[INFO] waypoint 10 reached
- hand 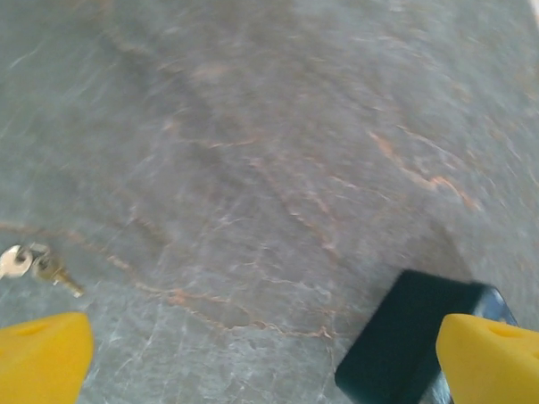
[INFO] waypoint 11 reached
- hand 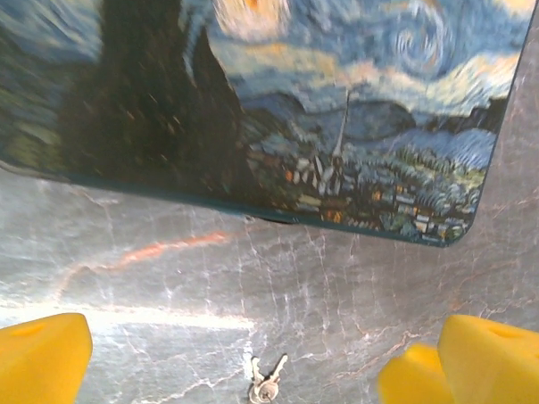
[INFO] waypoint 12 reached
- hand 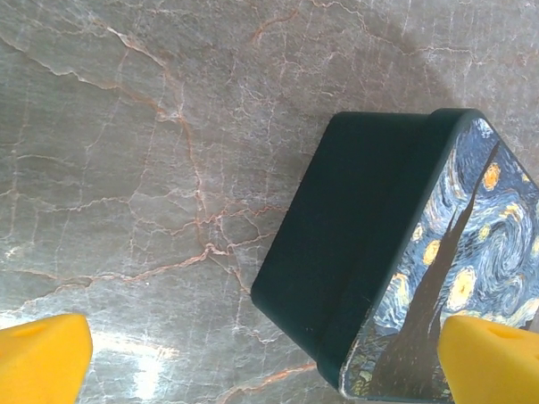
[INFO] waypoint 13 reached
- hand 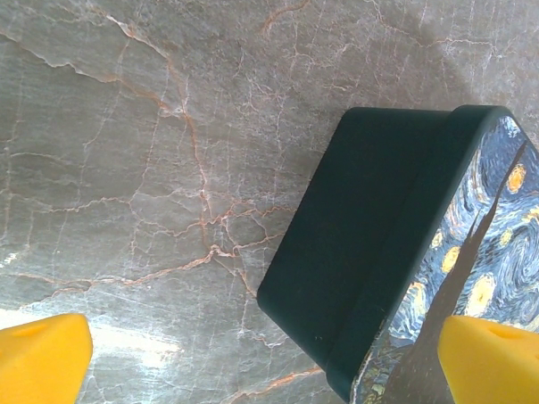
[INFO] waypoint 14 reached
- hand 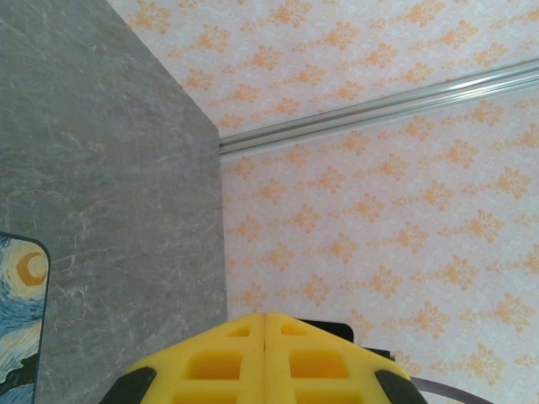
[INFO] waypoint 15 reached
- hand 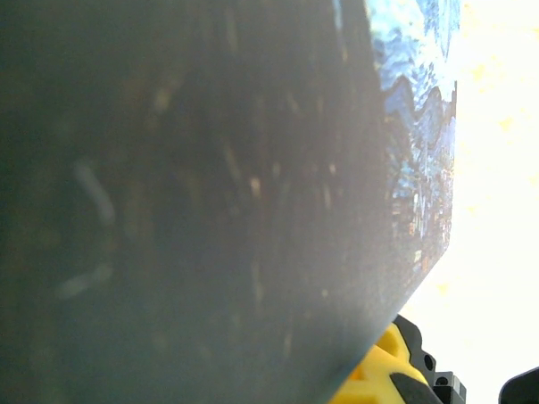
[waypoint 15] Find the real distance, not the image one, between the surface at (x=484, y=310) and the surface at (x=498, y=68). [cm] 39
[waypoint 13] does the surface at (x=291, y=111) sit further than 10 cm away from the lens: yes
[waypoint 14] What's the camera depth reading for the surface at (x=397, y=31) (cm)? 56
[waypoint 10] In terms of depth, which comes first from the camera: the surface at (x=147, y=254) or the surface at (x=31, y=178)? surface at (x=31, y=178)
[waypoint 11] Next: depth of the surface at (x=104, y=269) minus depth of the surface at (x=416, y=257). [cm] -7
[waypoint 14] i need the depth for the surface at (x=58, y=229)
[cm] 31
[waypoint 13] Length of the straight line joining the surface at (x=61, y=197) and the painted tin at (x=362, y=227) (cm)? 12
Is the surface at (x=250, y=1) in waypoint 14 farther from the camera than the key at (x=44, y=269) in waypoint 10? yes
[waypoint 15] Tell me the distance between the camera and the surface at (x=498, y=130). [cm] 56
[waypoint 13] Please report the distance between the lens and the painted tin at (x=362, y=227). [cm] 15
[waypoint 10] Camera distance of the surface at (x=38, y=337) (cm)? 7
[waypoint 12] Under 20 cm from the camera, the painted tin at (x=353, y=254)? yes
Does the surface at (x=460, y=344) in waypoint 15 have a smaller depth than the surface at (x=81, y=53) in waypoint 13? no
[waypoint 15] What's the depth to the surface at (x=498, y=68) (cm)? 56
